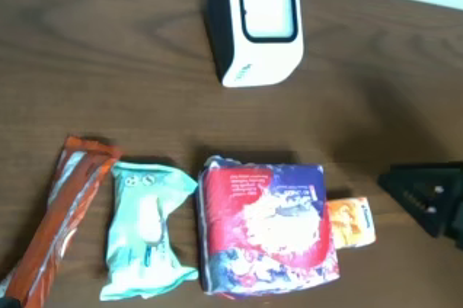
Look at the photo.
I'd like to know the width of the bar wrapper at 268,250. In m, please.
0.125m
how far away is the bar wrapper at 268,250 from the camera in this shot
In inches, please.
16.9in
